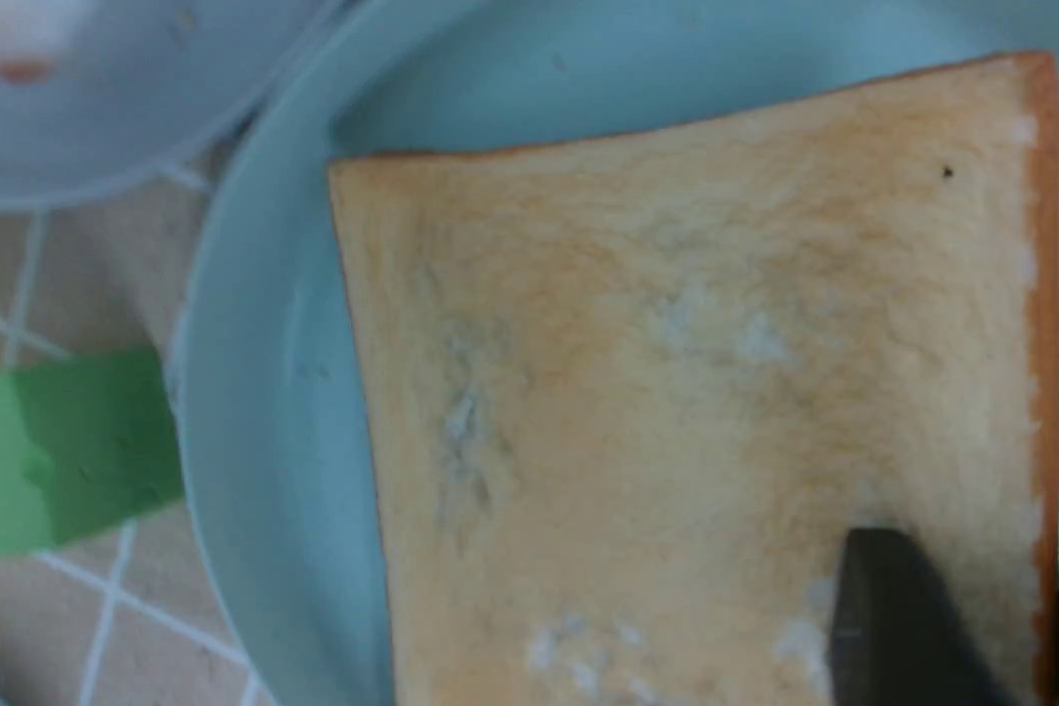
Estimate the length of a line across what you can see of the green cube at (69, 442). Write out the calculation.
True span: about 3.4 cm
Endpoints: (57, 361), (85, 537)
Span in pixels = sqrt((85 - 57)^2 + (537 - 361)^2) = 178 px
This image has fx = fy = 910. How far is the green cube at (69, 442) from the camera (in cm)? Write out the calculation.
Depth = focal length * true span / span in pixels = 910 * 3.4 / 178 = 17.4 cm
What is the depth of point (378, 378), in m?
0.142
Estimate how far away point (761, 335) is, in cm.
12.3
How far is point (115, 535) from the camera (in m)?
0.212
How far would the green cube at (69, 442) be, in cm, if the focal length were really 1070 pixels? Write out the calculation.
Depth = focal length * true span / span in pixels = 1070 * 3.4 / 178 = 20.4 cm
